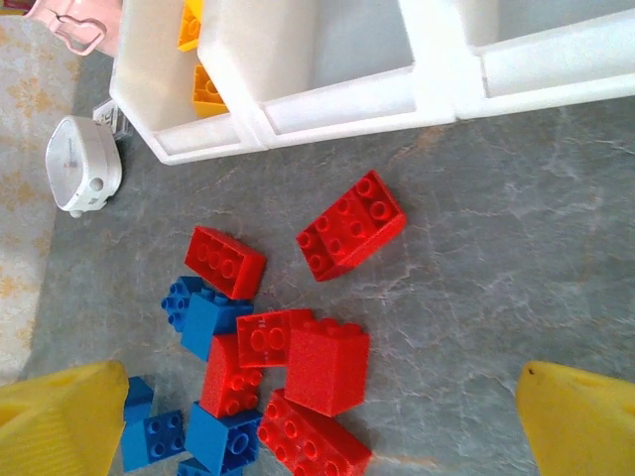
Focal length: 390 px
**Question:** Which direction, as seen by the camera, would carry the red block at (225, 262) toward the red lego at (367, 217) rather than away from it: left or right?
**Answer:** right

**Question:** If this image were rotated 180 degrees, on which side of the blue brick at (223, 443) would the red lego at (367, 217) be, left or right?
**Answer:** left

